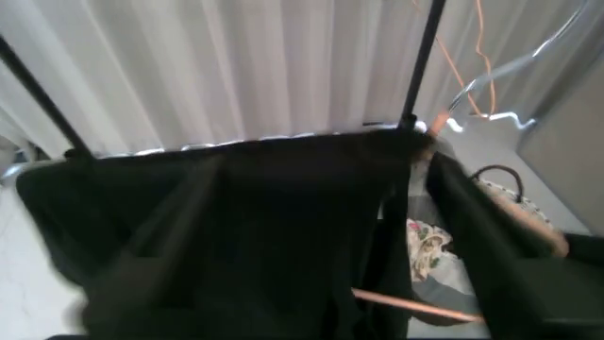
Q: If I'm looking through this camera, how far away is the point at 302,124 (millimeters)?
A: 1629mm
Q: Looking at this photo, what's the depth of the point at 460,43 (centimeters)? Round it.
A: 140cm
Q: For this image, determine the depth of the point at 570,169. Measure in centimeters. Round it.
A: 138cm
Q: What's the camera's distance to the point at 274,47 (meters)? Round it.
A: 1.28m
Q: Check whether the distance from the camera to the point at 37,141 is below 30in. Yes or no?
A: No
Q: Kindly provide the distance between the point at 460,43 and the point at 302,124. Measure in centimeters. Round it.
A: 83cm
